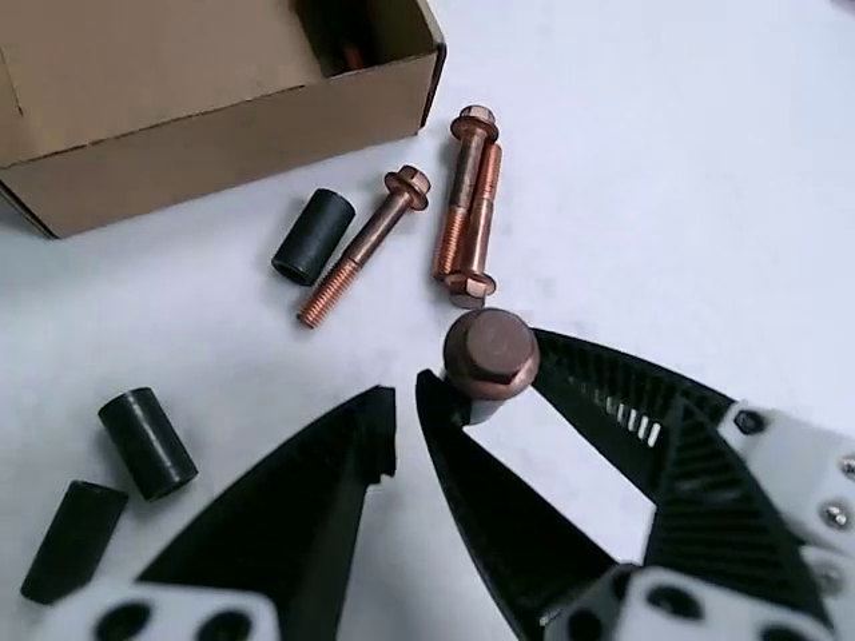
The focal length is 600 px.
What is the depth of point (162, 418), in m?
0.199
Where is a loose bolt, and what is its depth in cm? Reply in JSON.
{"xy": [364, 245], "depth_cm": 22.9}
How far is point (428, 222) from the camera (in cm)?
24.9
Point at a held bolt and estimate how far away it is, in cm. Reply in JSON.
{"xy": [490, 353], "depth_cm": 12.2}
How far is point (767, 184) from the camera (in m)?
0.284
